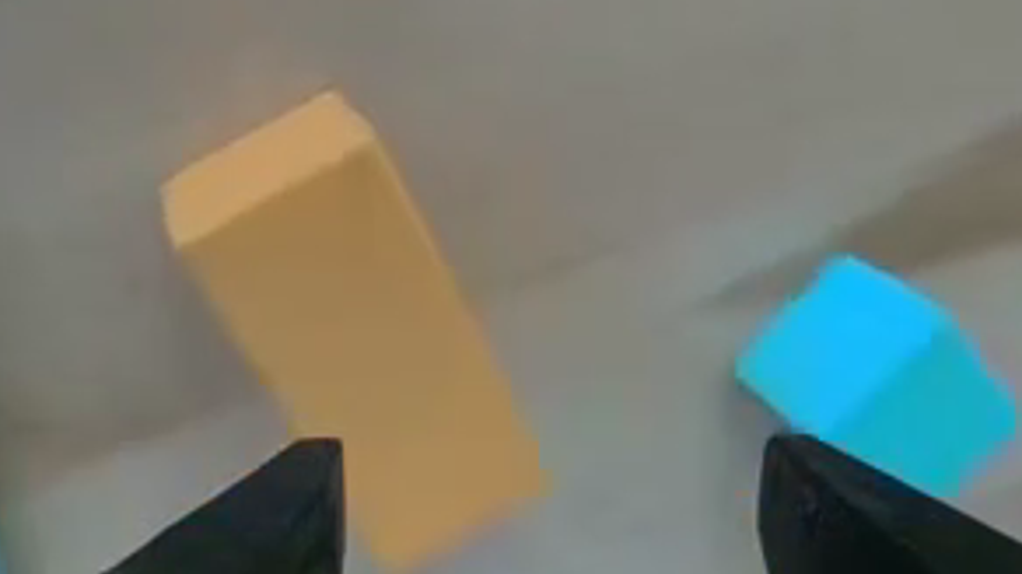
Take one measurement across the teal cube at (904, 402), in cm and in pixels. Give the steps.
Real size ≈ 4.1 cm
Edges: (791, 299), (974, 467)
Apparent size = √((974 - 791)² + (467 - 299)²) = 248 px
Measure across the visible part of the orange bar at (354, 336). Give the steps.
Real size ≈ 2.9 cm
Edges: (270, 389), (454, 274)
Apparent size = √((454 - 270)² + (389 - 274)²) = 217 px
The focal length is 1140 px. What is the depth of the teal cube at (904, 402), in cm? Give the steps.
Depth = focal length · real size / apparent size = 1140 · 4.1 / 248 = 18.8 cm
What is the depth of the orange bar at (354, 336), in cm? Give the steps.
Depth = focal length · real size / apparent size = 1140 · 2.9 / 217 = 15.2 cm
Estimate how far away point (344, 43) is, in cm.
16.8
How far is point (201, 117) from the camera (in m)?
0.165
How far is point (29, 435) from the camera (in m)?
0.176
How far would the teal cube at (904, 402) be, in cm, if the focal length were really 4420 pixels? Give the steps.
Depth = focal length · real size / apparent size = 4420 · 4.1 / 248 = 73.1 cm
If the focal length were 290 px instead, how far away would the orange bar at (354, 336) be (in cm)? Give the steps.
Depth = focal length · real size / apparent size = 290 · 2.9 / 217 = 3.9 cm
